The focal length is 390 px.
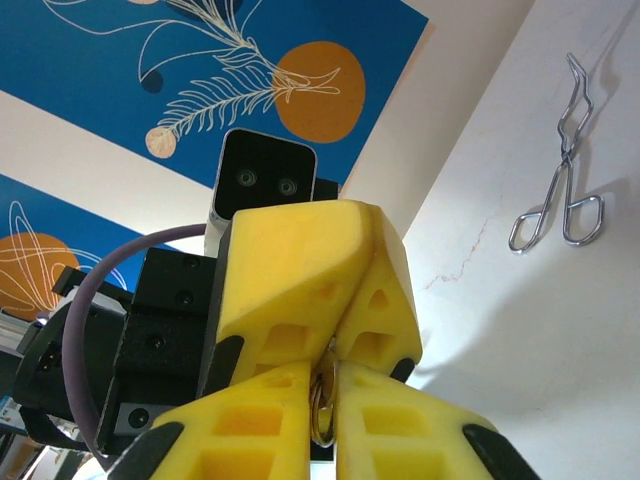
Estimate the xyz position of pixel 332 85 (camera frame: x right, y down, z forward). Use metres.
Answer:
(0.026, -0.255, 0.652)

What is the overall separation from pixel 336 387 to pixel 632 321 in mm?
300

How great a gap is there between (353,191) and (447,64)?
0.881 ft

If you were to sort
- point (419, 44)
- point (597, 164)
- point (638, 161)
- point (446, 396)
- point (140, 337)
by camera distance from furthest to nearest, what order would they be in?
1. point (419, 44)
2. point (446, 396)
3. point (597, 164)
4. point (638, 161)
5. point (140, 337)

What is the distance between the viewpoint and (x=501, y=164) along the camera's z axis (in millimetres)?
509

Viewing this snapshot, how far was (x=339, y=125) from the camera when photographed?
2.196 ft

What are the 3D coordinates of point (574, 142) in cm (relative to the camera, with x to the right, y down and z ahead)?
(26.6, -9.9, 40.0)

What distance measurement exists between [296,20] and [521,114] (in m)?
0.370

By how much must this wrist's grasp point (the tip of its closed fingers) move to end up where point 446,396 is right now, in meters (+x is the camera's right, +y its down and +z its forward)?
(0.138, 0.136, 0.325)

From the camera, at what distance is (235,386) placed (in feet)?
0.254

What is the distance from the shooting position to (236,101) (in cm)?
63.8

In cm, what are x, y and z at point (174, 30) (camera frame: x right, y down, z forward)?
(-22.0, -32.2, 60.1)

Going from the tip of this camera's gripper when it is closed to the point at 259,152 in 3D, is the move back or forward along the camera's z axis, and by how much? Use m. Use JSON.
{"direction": "forward", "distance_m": 0.079}

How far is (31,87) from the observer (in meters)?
0.597

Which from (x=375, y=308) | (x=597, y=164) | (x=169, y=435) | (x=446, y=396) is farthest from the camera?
(x=446, y=396)

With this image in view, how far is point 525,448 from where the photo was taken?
12.19 inches

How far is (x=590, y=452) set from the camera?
0.874ft

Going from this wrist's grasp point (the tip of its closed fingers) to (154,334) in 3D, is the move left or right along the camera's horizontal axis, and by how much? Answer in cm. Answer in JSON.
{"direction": "left", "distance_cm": 5.6}

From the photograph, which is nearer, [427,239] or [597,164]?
[597,164]

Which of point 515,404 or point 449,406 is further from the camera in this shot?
point 515,404

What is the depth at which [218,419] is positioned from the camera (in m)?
0.067

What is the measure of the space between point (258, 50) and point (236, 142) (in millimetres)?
526

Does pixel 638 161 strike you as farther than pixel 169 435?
Yes

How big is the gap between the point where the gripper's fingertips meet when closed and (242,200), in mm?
95

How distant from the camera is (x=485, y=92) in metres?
0.639

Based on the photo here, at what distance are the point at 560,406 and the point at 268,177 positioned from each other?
0.952 feet

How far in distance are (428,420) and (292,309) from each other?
32 millimetres
